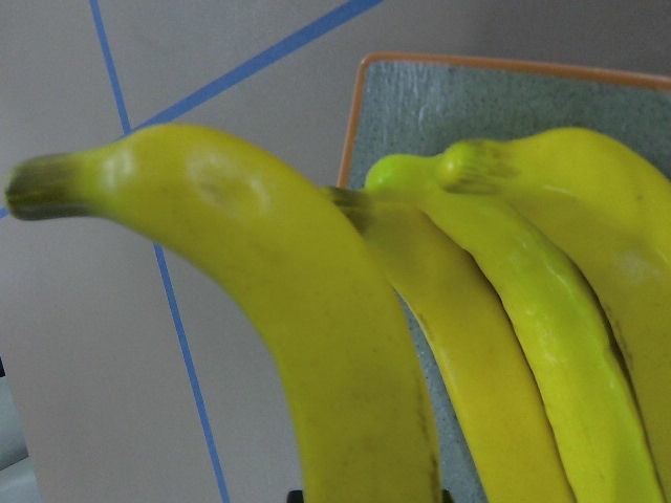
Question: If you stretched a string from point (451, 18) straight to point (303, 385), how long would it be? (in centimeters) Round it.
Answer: 21

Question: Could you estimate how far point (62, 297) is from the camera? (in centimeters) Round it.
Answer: 53

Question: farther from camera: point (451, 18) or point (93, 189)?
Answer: point (451, 18)

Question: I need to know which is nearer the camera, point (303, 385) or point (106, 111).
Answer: point (303, 385)

